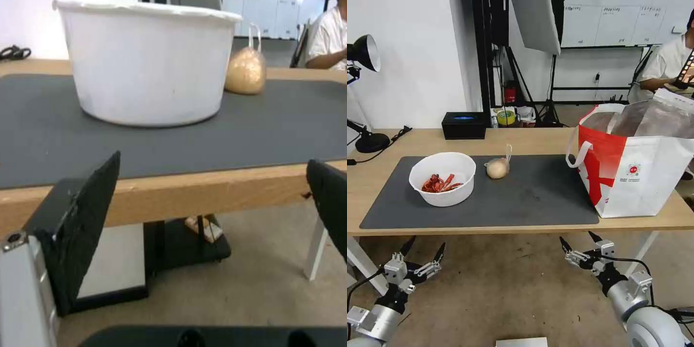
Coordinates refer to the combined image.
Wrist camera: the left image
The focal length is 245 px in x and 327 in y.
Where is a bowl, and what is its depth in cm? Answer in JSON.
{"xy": [146, 60], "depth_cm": 24.4}
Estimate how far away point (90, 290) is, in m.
1.037
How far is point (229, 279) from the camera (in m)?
1.186
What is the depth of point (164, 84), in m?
0.261
